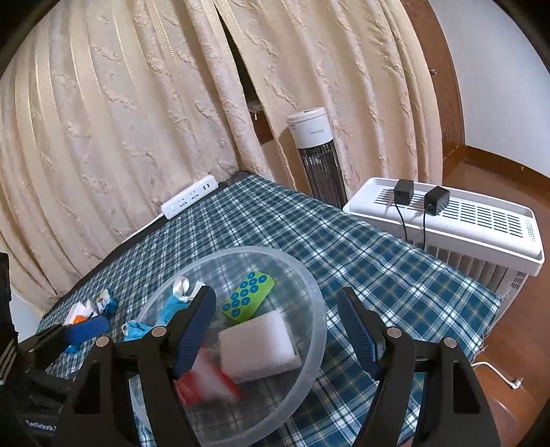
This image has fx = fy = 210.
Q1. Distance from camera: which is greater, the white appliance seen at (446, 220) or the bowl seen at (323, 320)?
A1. The white appliance

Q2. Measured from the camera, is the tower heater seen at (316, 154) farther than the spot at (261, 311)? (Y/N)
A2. Y

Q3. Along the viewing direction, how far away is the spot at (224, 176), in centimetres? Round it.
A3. 64 cm

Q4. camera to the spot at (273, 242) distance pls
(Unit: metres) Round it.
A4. 0.29 m

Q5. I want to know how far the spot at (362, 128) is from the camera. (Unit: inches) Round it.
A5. 28 in

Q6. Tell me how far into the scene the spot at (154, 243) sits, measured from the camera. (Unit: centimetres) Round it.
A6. 47 cm

